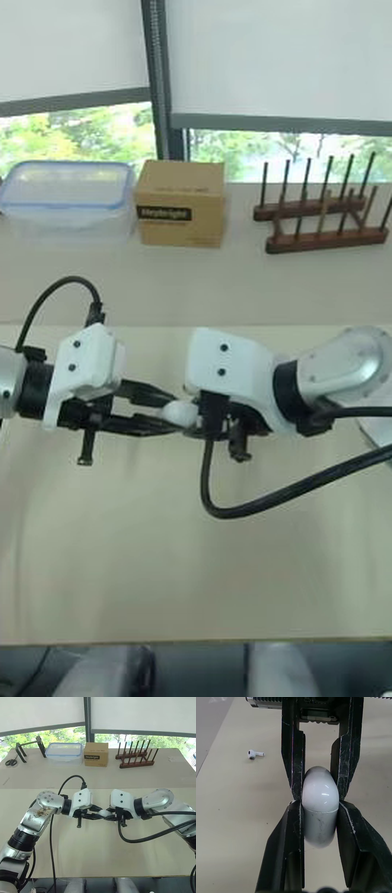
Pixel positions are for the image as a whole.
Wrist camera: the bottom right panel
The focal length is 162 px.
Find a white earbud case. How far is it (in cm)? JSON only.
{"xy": [317, 827], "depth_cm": 8.1}
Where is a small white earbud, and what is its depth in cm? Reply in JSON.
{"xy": [255, 754], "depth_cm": 28.0}
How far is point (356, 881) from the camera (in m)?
0.067
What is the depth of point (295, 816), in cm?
7.3
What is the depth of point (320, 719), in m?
0.118
